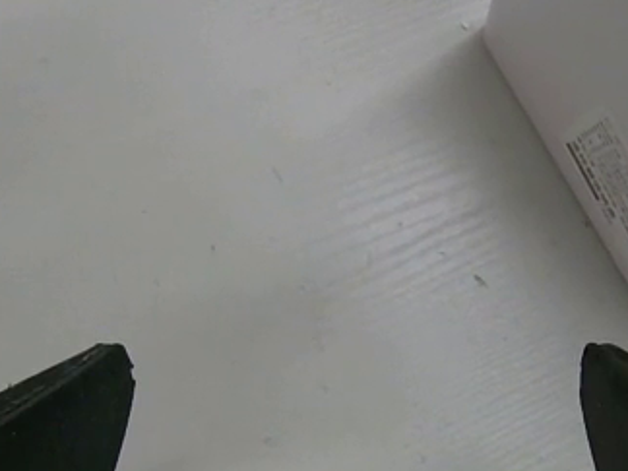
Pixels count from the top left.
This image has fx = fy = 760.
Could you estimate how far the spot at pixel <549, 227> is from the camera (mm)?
About 262 mm
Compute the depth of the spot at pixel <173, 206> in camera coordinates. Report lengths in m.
About 0.272 m
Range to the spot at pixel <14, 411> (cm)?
About 11.0 cm
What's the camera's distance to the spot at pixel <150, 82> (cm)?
About 28.2 cm
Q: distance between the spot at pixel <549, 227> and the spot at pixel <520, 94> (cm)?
About 4.8 cm
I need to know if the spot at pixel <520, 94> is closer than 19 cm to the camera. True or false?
False
